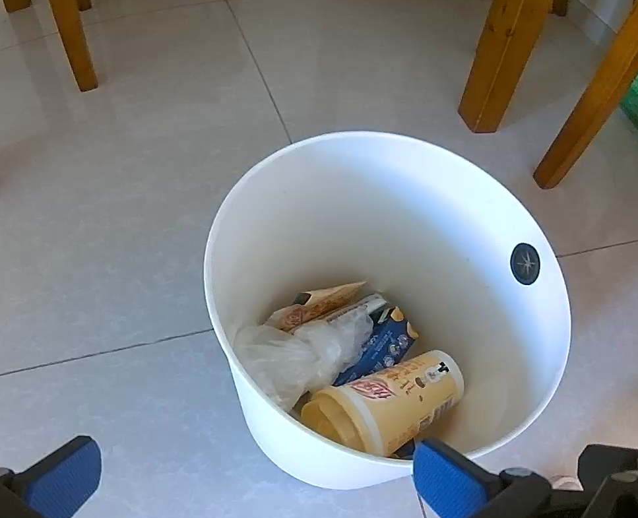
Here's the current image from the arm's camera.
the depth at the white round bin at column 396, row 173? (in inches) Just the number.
16.0
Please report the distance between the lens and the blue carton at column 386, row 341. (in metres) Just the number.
0.500
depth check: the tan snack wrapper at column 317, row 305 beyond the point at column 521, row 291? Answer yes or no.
Yes
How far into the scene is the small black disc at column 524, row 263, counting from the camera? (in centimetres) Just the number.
37.6
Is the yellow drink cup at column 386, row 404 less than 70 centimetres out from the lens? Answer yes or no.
Yes
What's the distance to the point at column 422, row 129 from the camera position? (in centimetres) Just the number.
82.6
